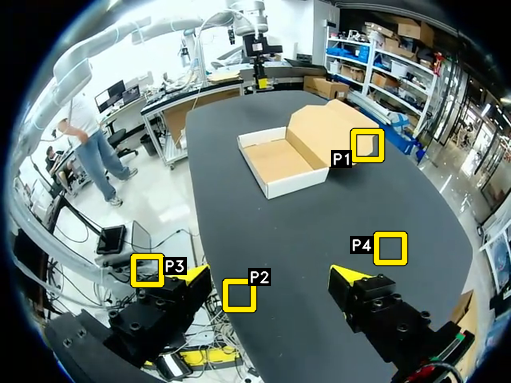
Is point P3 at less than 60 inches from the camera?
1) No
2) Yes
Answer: 2
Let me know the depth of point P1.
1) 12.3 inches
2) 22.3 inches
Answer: 1
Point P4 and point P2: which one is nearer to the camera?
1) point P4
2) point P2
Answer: 2
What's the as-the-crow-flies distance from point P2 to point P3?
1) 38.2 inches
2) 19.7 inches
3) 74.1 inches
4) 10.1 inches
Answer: 1
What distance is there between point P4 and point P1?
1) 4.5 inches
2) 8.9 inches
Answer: 2
